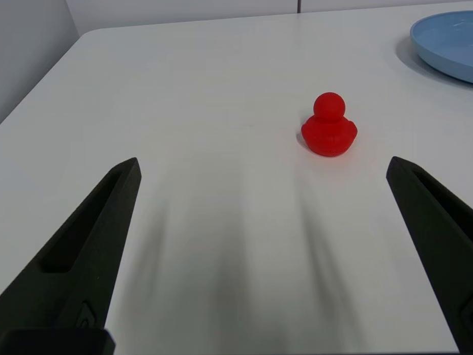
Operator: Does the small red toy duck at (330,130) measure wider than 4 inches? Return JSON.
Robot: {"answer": false}
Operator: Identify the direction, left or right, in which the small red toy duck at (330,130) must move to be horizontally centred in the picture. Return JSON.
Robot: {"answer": "left"}
